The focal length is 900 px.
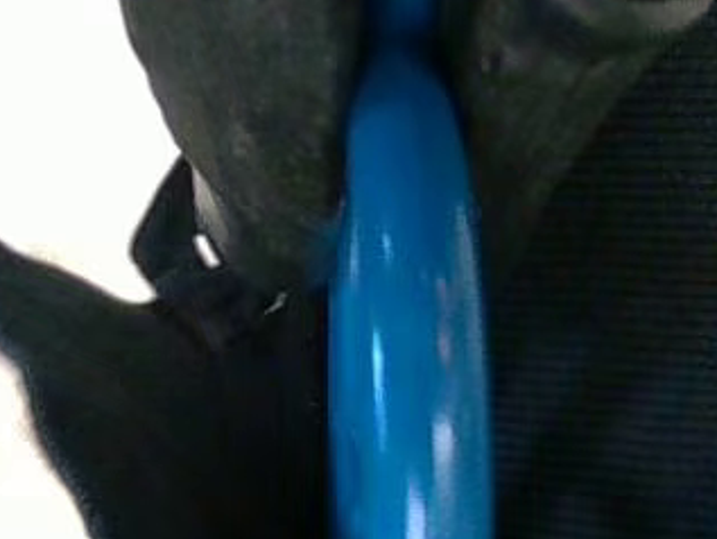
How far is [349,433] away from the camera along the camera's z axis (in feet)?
0.208

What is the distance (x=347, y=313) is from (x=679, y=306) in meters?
0.050

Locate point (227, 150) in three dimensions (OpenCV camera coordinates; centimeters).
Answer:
(-1.0, -0.9, 6.6)

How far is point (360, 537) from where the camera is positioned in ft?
0.211

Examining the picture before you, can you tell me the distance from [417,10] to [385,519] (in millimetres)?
35

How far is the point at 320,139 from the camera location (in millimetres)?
63

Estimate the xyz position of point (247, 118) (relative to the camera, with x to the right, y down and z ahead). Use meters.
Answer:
(-0.008, -0.010, 0.063)

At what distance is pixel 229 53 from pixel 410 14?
1.2 centimetres

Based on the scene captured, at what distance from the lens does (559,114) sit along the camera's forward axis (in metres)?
0.064

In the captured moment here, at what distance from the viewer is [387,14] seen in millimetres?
62

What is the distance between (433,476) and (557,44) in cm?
3.0

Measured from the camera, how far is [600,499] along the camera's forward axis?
9.4 cm

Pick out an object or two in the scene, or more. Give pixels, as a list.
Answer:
- blue plastic hanger [405, 454]

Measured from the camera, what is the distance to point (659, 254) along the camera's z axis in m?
0.098

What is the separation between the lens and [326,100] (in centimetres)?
6.2
